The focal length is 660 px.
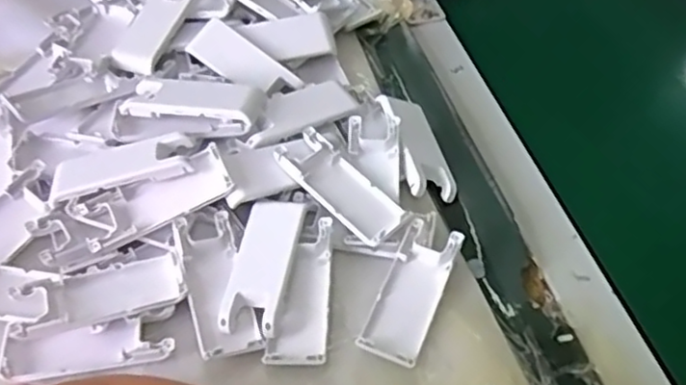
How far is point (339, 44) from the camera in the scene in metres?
0.606

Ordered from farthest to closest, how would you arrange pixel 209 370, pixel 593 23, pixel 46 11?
pixel 593 23 → pixel 46 11 → pixel 209 370

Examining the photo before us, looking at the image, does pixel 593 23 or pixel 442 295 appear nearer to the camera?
pixel 442 295

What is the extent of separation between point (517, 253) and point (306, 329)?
0.158 m

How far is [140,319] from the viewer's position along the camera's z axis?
1.400 ft

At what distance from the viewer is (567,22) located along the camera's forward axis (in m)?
0.732

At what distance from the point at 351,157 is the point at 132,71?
0.652ft

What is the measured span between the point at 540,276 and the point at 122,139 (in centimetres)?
31.6

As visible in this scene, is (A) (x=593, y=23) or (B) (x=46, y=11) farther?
(A) (x=593, y=23)

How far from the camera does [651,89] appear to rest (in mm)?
757

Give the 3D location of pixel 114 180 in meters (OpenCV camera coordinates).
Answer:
(-0.159, -0.008, 0.457)

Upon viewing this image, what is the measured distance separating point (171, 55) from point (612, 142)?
1.714 feet

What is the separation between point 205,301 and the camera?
0.426m

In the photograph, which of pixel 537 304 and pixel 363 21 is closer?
pixel 537 304

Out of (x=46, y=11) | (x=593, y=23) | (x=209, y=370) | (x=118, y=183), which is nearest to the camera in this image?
(x=209, y=370)

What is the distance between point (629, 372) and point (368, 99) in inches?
11.17

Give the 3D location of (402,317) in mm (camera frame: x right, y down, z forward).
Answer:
(38, 80, 422)

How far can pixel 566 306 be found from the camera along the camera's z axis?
443 millimetres

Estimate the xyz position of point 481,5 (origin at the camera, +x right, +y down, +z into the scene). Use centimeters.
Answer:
(14.7, -19.9, 69.9)

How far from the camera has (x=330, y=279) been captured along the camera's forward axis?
0.444 metres

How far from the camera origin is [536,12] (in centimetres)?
72.0

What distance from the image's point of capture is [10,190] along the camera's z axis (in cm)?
46.6

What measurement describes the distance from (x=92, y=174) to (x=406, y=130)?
0.764ft
